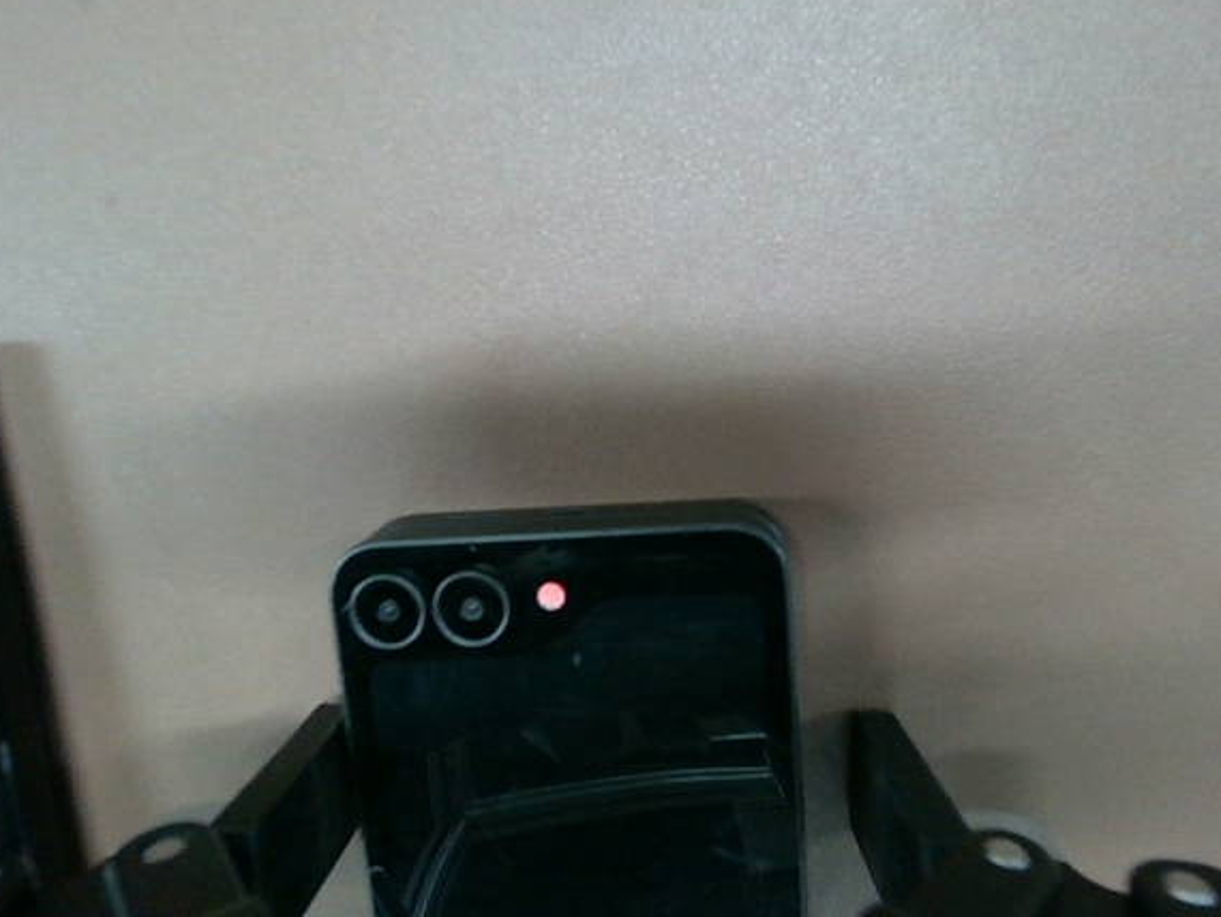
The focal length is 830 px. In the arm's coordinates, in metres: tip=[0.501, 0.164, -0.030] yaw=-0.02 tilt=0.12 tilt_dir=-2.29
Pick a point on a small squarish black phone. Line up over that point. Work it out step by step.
Small squarish black phone: pixel (568, 714)
Where the gripper would land: (607, 726)
Offset right in the image ~ 0.000 m
Offset up in the image ~ 0.022 m
Image right, in the arm's axes = (cos(yaw), sin(yaw)) = (cos(-0.02), sin(-0.02)) = (1.000, -0.020)
Image up, in the arm's axes = (-sin(yaw), cos(yaw)) = (0.020, 1.000)
Move = offset right * image right + offset up * image up = 0.000 * (1.000, -0.020) + 0.022 * (0.020, 1.000) = (0.000, 0.022) m
Target = tip + move = (0.501, 0.164) + (0.000, 0.022) = (0.501, 0.186) m
Length of the move = sqrt(0.000**2 + 0.022**2) = 0.022 m
Lined up to begin with (within 0.02 m)? 0.022 >= 0.02, so no
